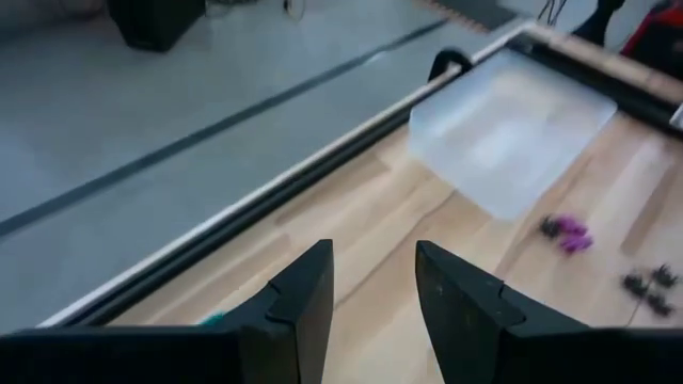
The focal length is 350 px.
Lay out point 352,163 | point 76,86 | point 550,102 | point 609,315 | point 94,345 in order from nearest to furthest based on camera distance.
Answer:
1. point 94,345
2. point 609,315
3. point 352,163
4. point 550,102
5. point 76,86

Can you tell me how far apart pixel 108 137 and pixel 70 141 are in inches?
6.43

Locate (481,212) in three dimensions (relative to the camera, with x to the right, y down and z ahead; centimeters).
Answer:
(17.3, 2.2, 43.4)

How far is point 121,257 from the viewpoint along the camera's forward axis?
1288 millimetres

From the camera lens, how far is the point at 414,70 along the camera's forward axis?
83.34 inches

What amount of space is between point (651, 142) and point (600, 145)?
0.287 feet

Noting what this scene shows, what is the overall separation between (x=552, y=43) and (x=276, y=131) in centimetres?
129.7

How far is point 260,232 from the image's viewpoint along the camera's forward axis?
402 mm

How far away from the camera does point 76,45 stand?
82.64 inches

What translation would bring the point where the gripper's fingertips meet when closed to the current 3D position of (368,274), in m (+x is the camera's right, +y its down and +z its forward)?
(0.016, 0.068, 0.267)

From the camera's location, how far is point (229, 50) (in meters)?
2.147

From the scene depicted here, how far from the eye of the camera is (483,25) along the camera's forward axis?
249.8cm

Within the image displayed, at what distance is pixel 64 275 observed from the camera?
123.2 centimetres

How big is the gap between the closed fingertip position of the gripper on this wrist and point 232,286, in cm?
29.2

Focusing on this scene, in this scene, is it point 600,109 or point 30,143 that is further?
point 30,143

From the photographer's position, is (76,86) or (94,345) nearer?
(94,345)

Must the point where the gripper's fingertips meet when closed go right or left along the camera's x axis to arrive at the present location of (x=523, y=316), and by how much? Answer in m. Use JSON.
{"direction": "right", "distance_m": 0.022}

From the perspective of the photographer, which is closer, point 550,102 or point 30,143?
point 550,102

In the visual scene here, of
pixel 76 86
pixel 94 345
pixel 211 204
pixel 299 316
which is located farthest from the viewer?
pixel 76 86

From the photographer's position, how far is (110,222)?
1373 millimetres

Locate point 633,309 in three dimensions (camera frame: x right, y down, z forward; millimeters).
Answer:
(310, 123, 367)

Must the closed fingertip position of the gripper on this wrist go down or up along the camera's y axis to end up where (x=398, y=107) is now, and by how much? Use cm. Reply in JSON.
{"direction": "up", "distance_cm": 15.3}

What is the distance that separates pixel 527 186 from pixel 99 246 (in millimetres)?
1466

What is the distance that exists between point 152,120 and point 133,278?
5.436ft

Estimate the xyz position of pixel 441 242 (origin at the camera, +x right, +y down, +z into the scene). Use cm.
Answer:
(11.4, 5.6, 40.6)

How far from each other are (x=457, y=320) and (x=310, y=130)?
5.653 feet

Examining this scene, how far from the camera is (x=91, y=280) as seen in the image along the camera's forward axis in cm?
122.8
